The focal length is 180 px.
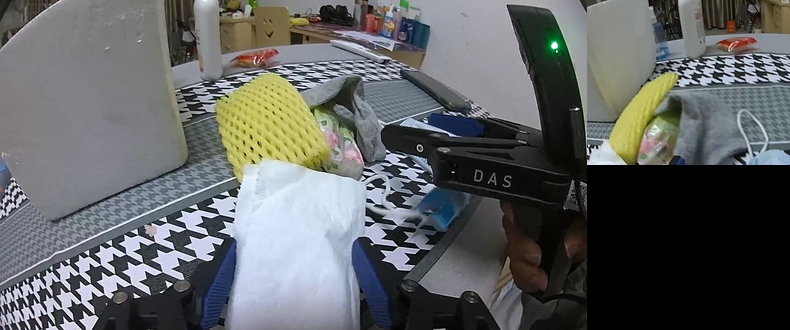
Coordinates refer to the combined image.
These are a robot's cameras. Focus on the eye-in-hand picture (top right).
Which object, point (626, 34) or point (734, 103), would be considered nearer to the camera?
point (734, 103)

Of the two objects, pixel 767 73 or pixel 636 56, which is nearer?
pixel 767 73

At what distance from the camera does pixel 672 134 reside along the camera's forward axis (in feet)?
0.503

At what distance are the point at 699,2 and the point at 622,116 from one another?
10.34 inches

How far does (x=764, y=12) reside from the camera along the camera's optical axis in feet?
7.543

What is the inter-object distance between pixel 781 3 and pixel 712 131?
70.96 inches

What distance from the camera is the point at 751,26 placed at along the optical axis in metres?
2.804

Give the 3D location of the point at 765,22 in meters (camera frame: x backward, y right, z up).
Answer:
(-2.335, 1.070, 0.944)

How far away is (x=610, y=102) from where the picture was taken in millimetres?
229

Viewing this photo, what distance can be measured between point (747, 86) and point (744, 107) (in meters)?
0.049

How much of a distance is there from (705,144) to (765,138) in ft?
0.217

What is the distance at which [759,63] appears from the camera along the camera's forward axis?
0.304m

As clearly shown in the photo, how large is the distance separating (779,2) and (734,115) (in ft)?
5.992

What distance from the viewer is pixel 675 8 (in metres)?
2.755

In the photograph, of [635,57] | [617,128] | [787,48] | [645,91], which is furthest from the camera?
[787,48]

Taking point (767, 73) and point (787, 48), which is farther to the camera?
point (787, 48)

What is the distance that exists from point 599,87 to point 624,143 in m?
0.099

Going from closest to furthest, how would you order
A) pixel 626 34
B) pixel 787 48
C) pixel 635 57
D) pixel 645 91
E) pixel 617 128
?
pixel 617 128, pixel 645 91, pixel 626 34, pixel 635 57, pixel 787 48

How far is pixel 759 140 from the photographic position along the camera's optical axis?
0.514ft

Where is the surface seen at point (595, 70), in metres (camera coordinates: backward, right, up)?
(-0.204, -0.121, 0.019)

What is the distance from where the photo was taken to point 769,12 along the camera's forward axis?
7.263 ft

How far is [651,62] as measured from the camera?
13.65 inches

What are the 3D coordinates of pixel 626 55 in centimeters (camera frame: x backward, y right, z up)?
(-26.4, -10.0, 4.5)
